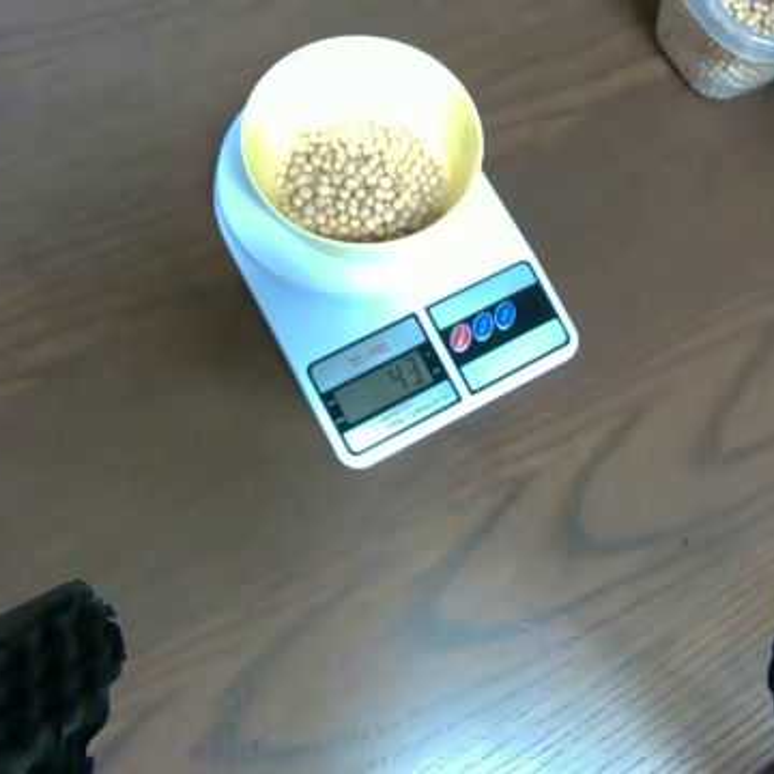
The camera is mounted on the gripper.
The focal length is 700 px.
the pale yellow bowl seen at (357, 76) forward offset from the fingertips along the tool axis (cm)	33.3
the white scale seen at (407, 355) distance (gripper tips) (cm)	29.1
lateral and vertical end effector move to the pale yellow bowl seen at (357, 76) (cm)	5.1 to the left; 5.8 up
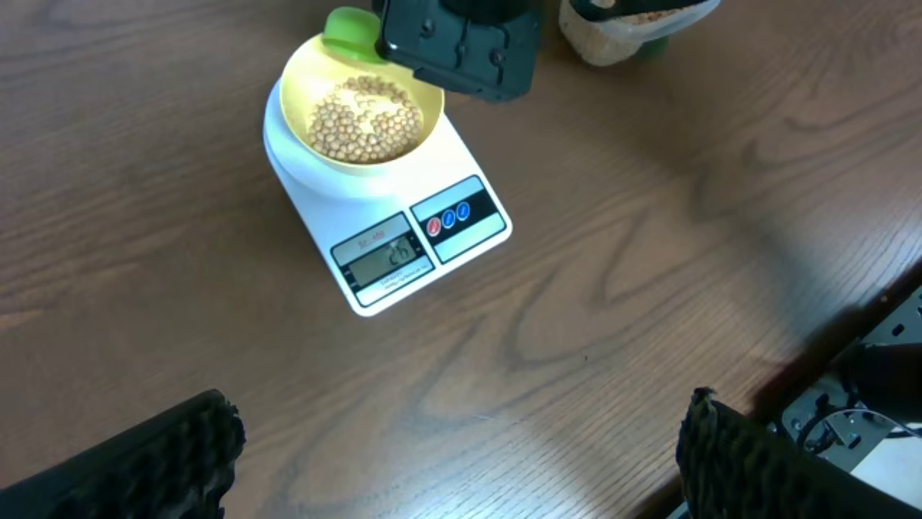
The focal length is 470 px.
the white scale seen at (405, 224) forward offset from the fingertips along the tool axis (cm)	28.6
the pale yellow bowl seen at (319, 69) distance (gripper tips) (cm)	34.3
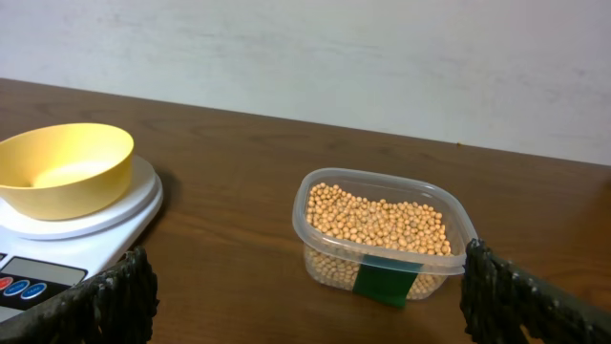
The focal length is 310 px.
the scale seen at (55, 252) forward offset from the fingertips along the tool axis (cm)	13.4
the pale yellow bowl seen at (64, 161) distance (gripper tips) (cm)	34.6
